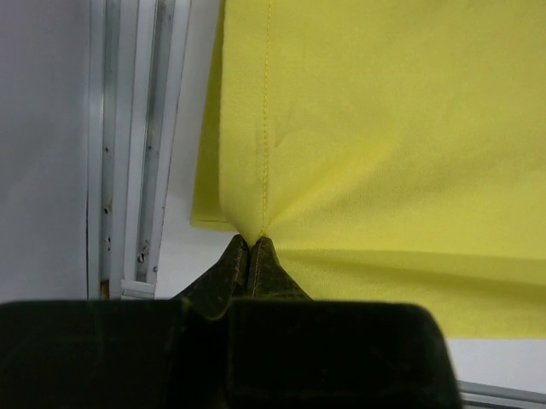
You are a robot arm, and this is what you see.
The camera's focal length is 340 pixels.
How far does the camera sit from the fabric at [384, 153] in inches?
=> 7.8 in.
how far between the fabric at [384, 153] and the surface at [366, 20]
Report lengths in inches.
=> 2.9 in.
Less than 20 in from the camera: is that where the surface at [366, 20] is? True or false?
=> True.
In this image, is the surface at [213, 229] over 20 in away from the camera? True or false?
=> False.
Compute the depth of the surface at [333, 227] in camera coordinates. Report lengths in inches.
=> 8.0 in.
